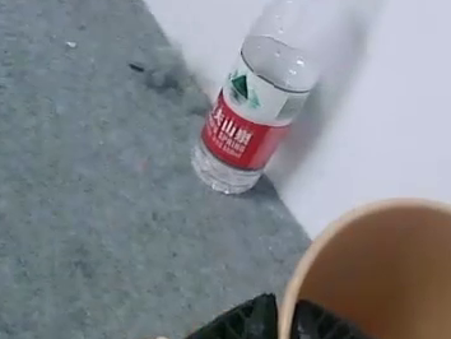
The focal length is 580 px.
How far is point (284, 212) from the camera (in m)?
0.468
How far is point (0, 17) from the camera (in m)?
0.454
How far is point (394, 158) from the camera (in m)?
0.413
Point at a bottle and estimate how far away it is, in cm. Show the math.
Pixel: (273, 77)
Edge pixels: (243, 44), (315, 85)
Apparent size = sqrt((315 - 243)**2 + (85 - 44)**2) = 83 px
Actual size ~ 5.5 cm
Distance from the camera = focal length * actual size / apparent size = 580 * 5.5 / 83 = 38.4 cm
